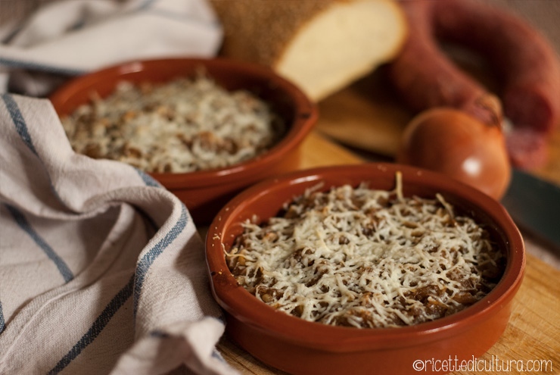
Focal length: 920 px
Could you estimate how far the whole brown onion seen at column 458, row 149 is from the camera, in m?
Around 0.517 m.
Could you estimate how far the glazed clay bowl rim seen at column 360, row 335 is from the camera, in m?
Around 0.371 m.
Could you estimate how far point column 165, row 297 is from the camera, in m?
Around 0.404 m.
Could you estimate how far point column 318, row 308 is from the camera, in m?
Around 0.395 m.
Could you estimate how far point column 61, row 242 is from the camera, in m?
Around 0.473 m.
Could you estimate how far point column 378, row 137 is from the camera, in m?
Around 0.628 m.
